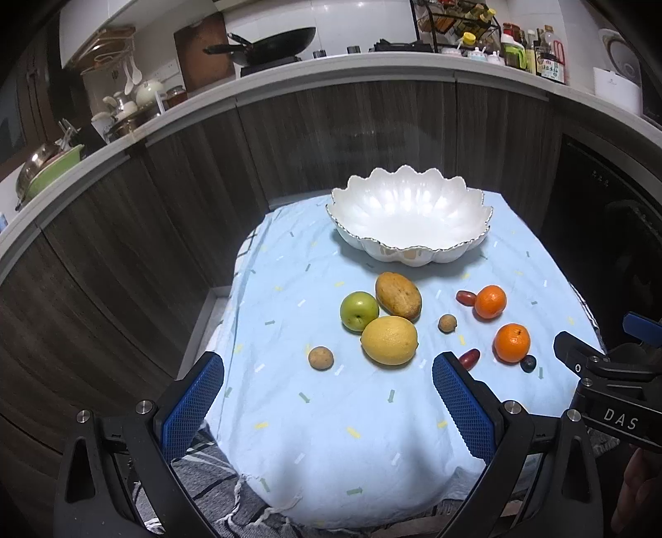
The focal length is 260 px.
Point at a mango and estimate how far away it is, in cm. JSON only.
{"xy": [398, 295], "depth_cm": 30.4}
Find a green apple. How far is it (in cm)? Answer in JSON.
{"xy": [359, 311], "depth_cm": 28.8}
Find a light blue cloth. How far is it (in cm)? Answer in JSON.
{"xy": [331, 414], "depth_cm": 23.7}
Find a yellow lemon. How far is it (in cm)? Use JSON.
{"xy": [389, 340], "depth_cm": 24.4}
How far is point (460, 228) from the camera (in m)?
0.403
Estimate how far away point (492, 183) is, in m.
0.645
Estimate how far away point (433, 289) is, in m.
0.333
